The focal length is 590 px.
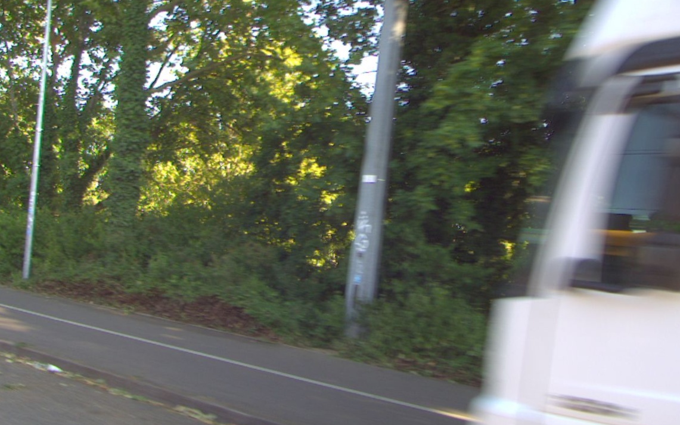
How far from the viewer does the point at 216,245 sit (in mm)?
12382

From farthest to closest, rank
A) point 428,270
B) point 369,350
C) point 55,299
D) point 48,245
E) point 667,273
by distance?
point 48,245 → point 55,299 → point 428,270 → point 369,350 → point 667,273

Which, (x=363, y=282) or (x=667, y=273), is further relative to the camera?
(x=363, y=282)

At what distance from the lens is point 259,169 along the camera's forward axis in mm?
13524

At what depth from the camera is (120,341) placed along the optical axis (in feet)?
27.2

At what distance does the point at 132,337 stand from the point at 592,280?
7.91m

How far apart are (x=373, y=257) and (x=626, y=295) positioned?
26.3ft

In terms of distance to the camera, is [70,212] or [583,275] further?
[70,212]

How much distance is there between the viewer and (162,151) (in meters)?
18.3

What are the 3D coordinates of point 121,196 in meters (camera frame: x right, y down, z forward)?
(-4.74, -0.35, 12.52)

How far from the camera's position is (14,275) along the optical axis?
42.6ft

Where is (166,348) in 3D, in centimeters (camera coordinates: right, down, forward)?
(-248, 186, 809)

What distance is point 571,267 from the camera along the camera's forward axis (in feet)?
7.41

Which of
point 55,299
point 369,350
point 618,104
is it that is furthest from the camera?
point 55,299

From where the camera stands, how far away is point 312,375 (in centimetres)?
753

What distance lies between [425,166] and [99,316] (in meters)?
6.34

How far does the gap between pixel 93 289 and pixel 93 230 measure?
3078 mm

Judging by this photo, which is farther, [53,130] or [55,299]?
[53,130]

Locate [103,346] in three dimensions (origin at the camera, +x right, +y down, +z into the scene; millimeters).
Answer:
(-3221, 1752, 7689)

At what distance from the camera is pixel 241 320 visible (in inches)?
401

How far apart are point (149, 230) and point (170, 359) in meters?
5.88

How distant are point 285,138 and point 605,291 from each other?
11.8 meters

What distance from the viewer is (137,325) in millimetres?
9890
